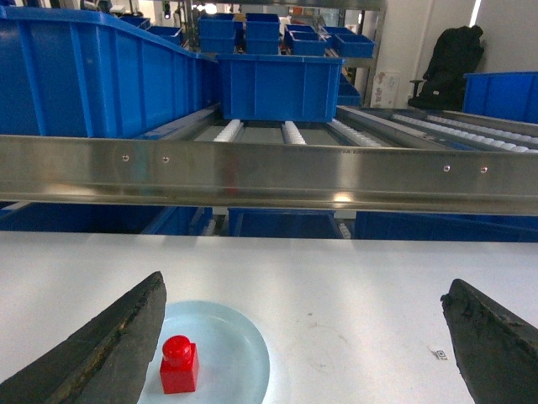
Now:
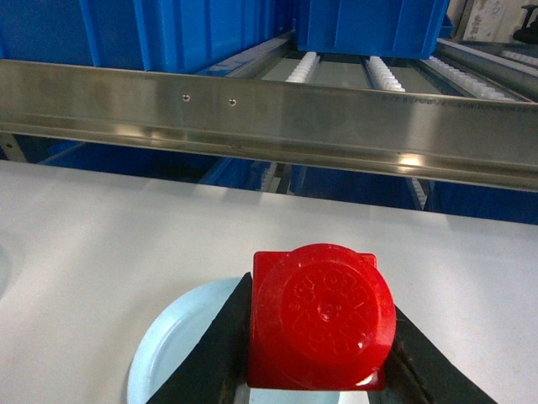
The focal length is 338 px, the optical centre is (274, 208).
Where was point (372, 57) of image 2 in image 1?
[287, 122]
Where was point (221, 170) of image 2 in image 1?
[162, 221]
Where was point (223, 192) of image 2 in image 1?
[161, 239]
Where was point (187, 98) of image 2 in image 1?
[127, 158]
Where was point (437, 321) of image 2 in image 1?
[346, 319]
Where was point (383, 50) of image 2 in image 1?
[295, 116]
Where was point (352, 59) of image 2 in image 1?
[270, 124]
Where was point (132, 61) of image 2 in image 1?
[76, 129]
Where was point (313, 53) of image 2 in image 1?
[237, 120]
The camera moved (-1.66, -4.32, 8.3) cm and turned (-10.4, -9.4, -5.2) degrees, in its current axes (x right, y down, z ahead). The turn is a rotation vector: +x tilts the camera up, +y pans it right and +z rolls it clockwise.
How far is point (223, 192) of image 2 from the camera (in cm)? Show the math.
In image 1: (161, 239)
Lens distortion: small
Corrected for the turn = (161, 239) rotated by (10.4, 9.4, 5.2) degrees = (220, 170)
Shift in y = 170 - 192 = -22 px
Pixels from centre = 170 - 208 = -38 px
Depth = (focal length × move down - pixels from centre × move ahead) / shift = (338 × (-4.32) - (-38) × 8.3) / (-22) = (-1460.16 - (-315.4)) / (-22) = -1144.76 / (-22) = 52.0 cm
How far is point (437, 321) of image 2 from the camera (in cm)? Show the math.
In image 1: (346, 319)
Lens distortion: small
Corrected for the turn = (346, 319) rotated by (10.4, 9.4, 5.2) degrees = (394, 266)
Shift in y = 266 - 321 = -55 px
Pixels from centre = 266 - 208 = 58 px
Depth = (focal length × move down - pixels from centre × move ahead) / shift = (338 × (-4.32) - 58 × 8.3) / (-55) = (-1460.16 - 481.4) / (-55) = -1941.56 / (-55) = 35.3 cm
